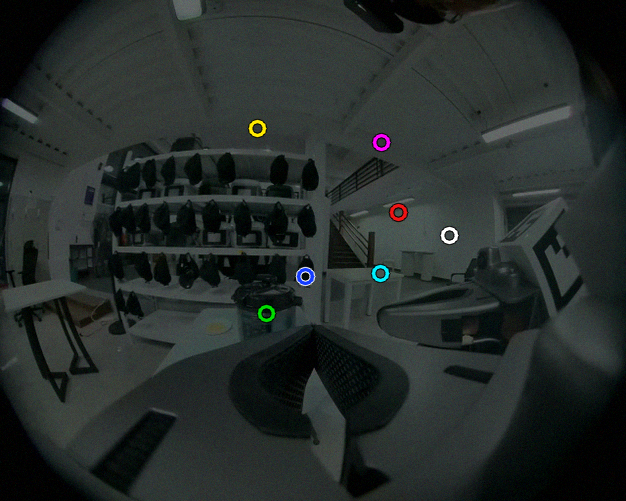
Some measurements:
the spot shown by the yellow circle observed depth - 163 centimetres
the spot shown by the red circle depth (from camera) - 431 centimetres
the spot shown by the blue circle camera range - 117 centimetres
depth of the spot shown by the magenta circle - 199 centimetres
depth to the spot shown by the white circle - 288 centimetres
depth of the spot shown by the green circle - 48 centimetres
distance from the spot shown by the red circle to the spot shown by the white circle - 177 centimetres
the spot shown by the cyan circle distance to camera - 177 centimetres
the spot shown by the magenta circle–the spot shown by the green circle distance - 286 centimetres
